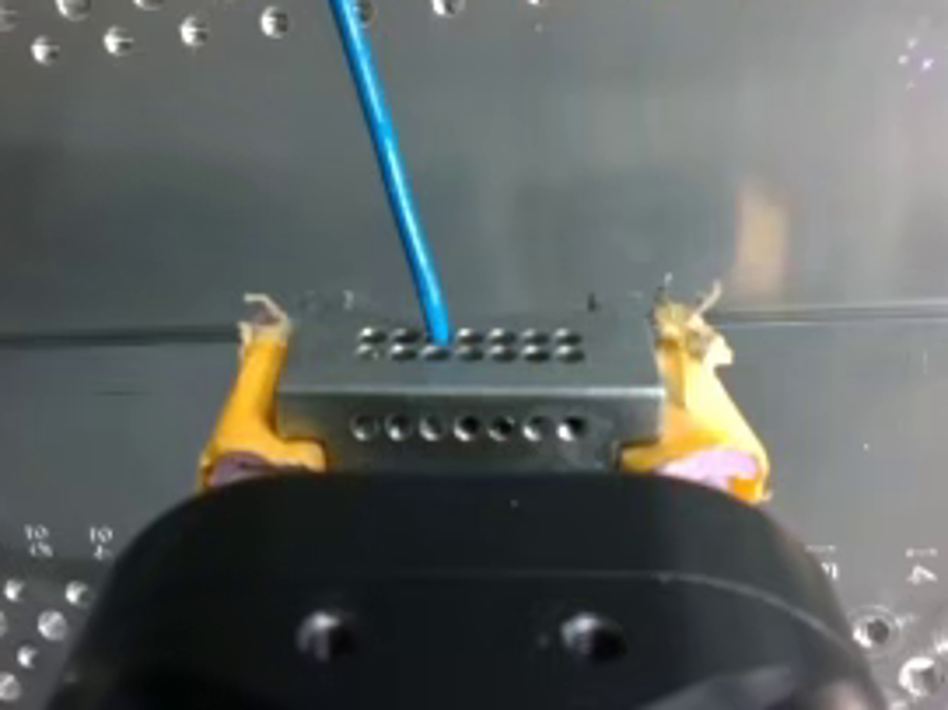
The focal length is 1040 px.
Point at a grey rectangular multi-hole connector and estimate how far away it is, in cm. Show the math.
Position in the image: (536, 396)
Edges: (277, 396), (662, 391)
Apparent span = sqrt((662 - 277)**2 + (396 - 391)**2) = 385 px
Real span ~ 4.3 cm
Distance from the camera = focal length * real span / apparent span = 1040 * 4.3 / 385 = 11.6 cm
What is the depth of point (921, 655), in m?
0.225
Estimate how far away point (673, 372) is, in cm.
12.7
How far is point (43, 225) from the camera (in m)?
0.261
